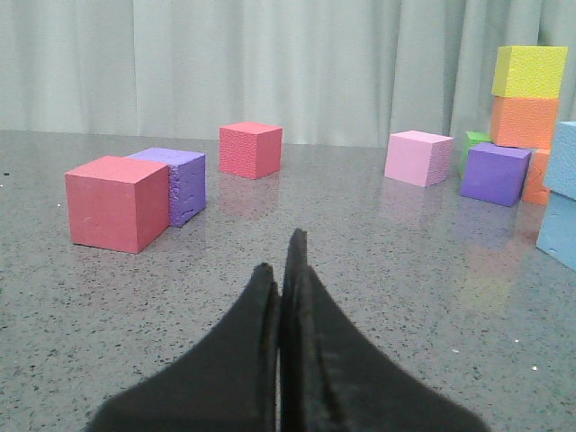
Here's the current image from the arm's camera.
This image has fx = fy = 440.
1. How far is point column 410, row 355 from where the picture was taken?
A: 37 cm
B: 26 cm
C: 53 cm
B
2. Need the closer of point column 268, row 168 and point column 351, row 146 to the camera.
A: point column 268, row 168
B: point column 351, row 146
A
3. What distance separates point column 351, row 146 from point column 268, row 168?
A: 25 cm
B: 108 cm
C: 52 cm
A
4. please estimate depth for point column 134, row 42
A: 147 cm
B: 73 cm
B
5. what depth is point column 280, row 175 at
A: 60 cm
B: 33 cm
A
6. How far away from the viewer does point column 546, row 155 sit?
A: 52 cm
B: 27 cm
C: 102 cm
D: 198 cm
A
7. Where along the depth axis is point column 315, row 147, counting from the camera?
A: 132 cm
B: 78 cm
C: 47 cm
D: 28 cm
B
